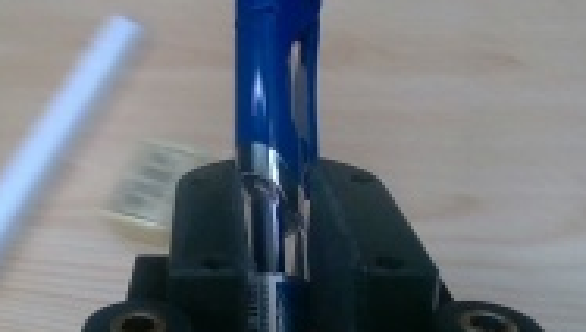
Prompt: From the camera, how far is the surface at <208, 295>? Round it. Say it as you would aloud.
Response: Seven centimetres

Prompt: With the surface at <205, 317> as zero, what's the depth of the surface at <578, 183>? Round it. Say it as you would aloud.
Response: Thirteen centimetres

Prompt: Estimate the true distance between the white stick at <23, 180> and the surface at <208, 295>. Round it. Say it as you would aloud.
Response: Seventeen centimetres

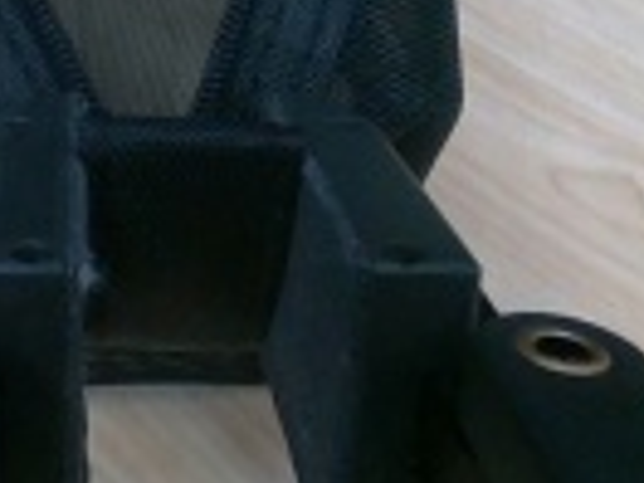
Prompt: From the camera, how far is the surface at <246, 212>? Round it. Say it as you would aloud.
Response: Nine centimetres

Prompt: With the surface at <290, 373> as zero, what's the depth of the surface at <524, 100>? Round it. Say it as you would aloud.
Response: Eleven centimetres

Prompt: Estimate the true distance between the surface at <348, 36> and the surface at <178, 90>. Round it. Say it as you would aloud.
Response: Eight centimetres

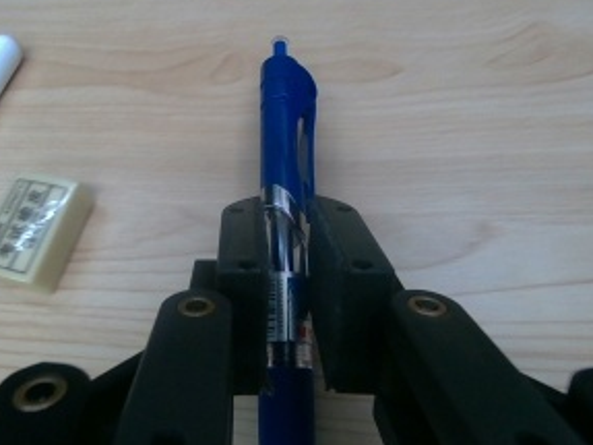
Prompt: From the camera, how far is the small pale eraser at <29, 228>? Round it. Say it as you would aloud.
Response: Twelve centimetres

Prompt: Estimate the true distance between the blue pen at <286, 102> and the small pale eraser at <29, 228>. Round it. Say it as you would aloud.
Response: Eight centimetres

